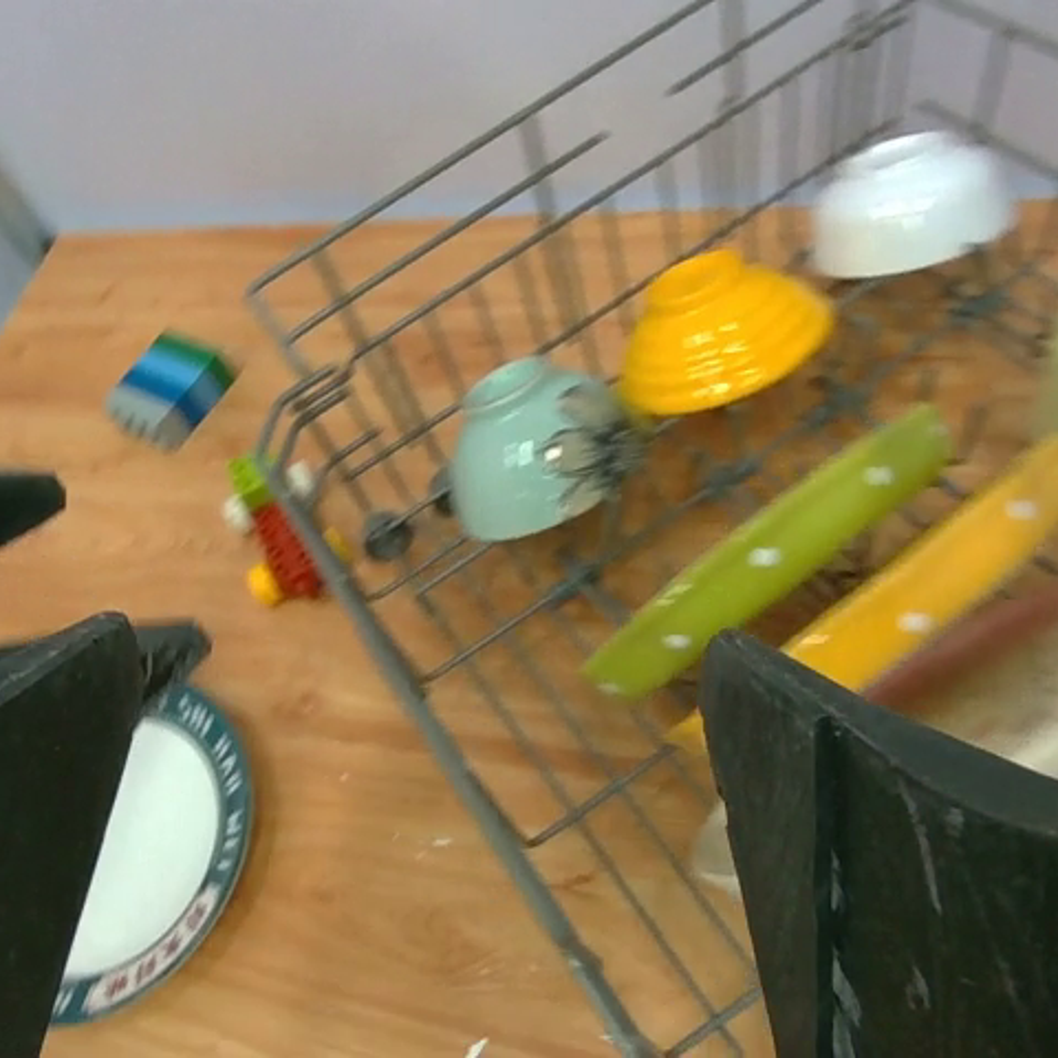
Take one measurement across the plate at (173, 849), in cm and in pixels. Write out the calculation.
True size ≈ 16.1 cm
Opposite edges: (129, 1002), (216, 706)
Size in the image = √((216 − 129)² + (1002 − 706)²) = 309 px
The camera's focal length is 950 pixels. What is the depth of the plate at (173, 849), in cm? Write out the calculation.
Depth = focal length × true size ÷ size in the image = 950 × 16.1 ÷ 309 = 49.5 cm
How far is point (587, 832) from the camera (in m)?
0.489
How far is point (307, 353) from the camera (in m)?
0.733
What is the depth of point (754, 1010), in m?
0.430
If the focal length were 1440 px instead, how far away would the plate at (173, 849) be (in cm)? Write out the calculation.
Depth = focal length × true size ÷ size in the image = 1440 × 16.1 ÷ 309 = 75.0 cm
